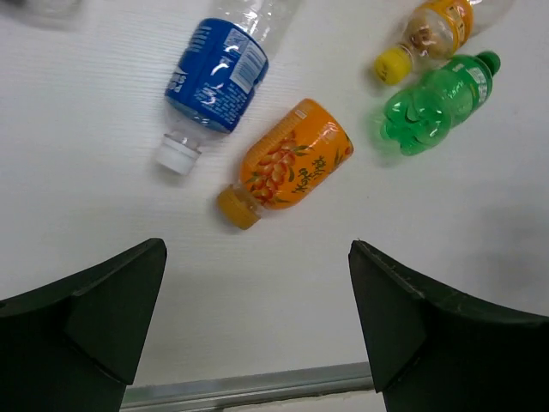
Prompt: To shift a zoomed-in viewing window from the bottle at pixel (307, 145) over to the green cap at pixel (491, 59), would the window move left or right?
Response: right

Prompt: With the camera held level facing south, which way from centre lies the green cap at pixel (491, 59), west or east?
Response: west

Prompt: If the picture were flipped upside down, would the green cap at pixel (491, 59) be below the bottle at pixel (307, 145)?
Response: yes

